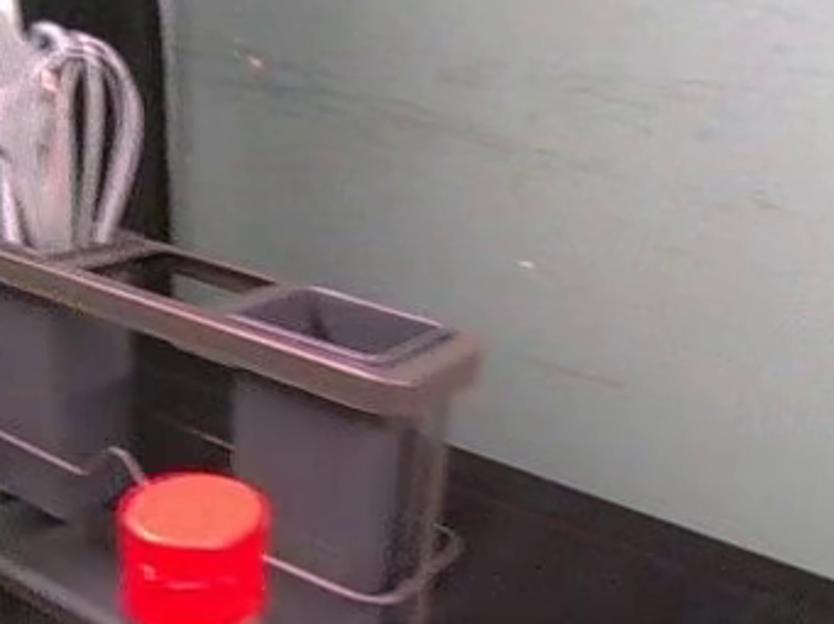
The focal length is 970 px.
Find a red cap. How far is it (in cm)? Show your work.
Pixel: (191, 529)
Edge pixels: (123, 555), (262, 555)
Apparent span = 262 - 123 = 139 px
Actual span: about 2.7 cm
Depth = focal length * actual span / apparent span = 970 * 2.7 / 139 = 18.8 cm
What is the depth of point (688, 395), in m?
0.839
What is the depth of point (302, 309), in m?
0.361
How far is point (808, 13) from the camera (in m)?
0.697
